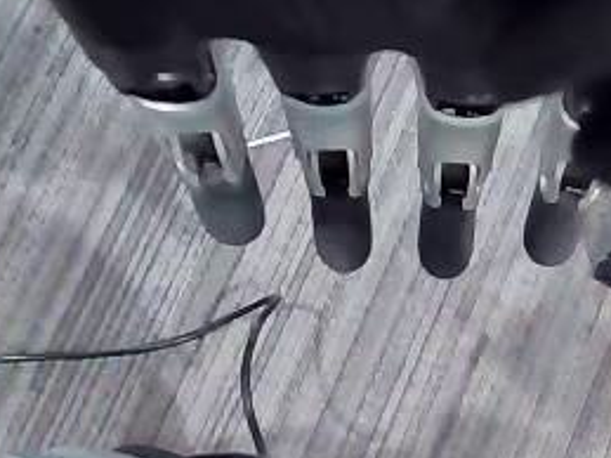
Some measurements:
Estimate the distance between the camera and point column 194, row 284. Use a full sentence.
Point column 194, row 284 appears at a camera distance of 59.7 cm.

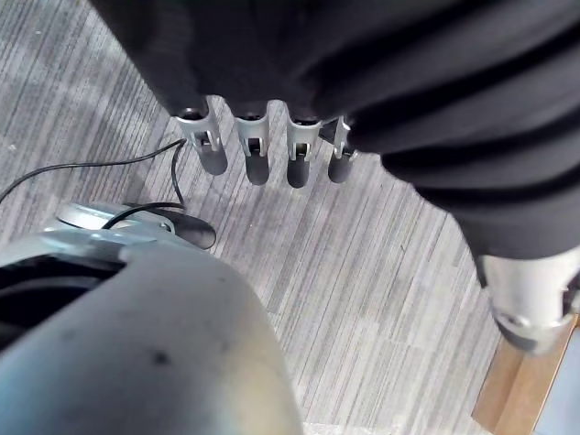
Estimate the distance between the camera and point column 111, row 59. Use a full sentence.
Point column 111, row 59 appears at a camera distance of 50.4 cm.

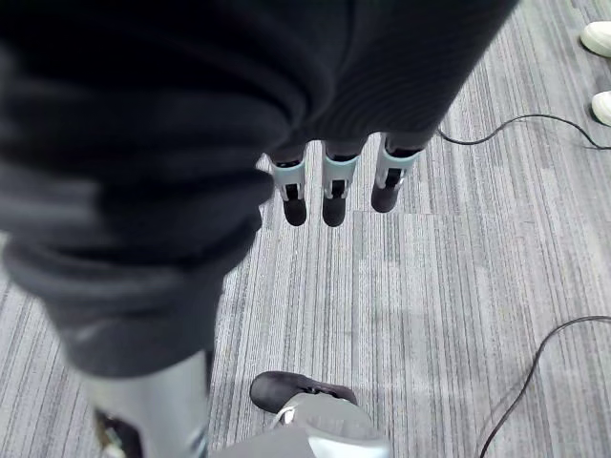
Estimate the distance between the camera and point column 291, row 272. Use a full sentence.
Point column 291, row 272 appears at a camera distance of 63.7 cm.

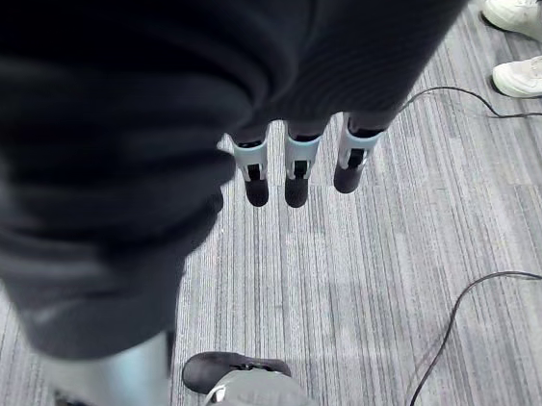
Estimate the distance between the camera and point column 388, row 400. Use a full sentence.
Point column 388, row 400 appears at a camera distance of 54.7 cm.

